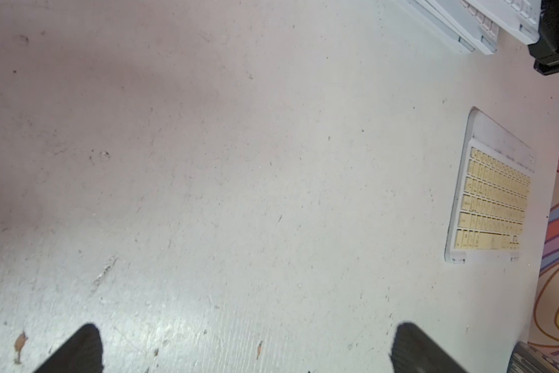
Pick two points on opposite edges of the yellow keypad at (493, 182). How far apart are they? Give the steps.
True size ≈ 13.7 cm
Endpoints: (482, 251), (503, 128)
Size in pixels = √((503 − 482)² + (251 − 128)²) = 125 px
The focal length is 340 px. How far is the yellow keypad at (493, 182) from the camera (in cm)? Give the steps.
Depth = focal length × true size ÷ size in pixels = 340 × 13.7 ÷ 125 = 37.3 cm
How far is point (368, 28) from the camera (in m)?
0.23
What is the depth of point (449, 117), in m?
0.31
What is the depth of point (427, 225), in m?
0.31
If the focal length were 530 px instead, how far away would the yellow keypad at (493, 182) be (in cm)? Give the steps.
Depth = focal length × true size ÷ size in pixels = 530 × 13.7 ÷ 125 = 58.1 cm
